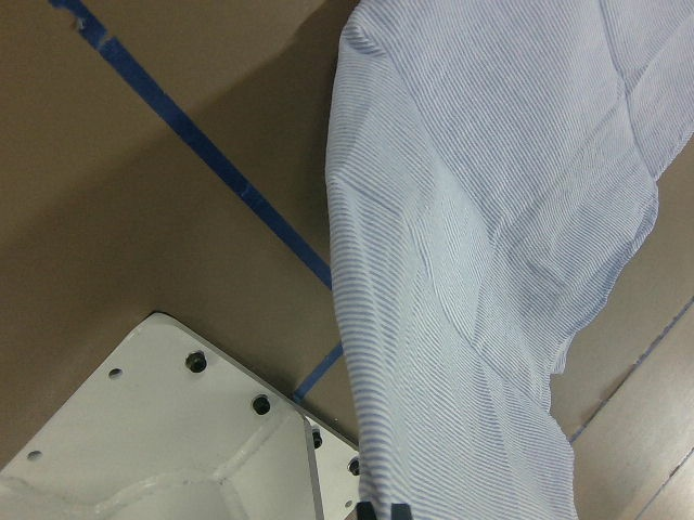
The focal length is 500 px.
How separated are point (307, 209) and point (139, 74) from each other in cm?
11.7

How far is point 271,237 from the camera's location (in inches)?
11.86

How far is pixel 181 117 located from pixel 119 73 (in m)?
0.03

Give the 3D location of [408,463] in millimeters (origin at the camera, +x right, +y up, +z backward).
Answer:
(26, -84, -212)

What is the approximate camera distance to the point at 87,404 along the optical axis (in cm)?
27.4

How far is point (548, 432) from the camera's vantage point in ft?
1.33

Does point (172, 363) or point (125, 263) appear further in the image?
point (172, 363)

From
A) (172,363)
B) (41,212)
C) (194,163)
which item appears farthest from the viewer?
(172,363)

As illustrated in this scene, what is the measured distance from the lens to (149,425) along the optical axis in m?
0.29

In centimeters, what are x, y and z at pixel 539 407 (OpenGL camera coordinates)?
(16.3, -12.3, -42.8)

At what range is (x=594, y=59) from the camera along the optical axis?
1.208 ft

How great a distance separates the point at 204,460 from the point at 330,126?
0.22m

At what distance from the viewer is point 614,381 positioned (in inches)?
24.26

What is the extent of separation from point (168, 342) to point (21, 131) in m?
0.13

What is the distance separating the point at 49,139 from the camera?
0.23 m

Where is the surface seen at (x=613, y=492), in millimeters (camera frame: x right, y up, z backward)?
(396, -342, -748)

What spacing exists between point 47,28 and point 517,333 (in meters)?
0.38

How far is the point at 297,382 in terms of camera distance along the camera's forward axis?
0.35 metres

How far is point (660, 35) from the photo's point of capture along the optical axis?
399 millimetres

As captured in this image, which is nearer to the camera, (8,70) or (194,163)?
(8,70)

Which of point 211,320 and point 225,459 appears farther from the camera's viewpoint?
point 225,459

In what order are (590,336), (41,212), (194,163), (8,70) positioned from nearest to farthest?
(8,70), (41,212), (194,163), (590,336)

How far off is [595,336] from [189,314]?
450 millimetres
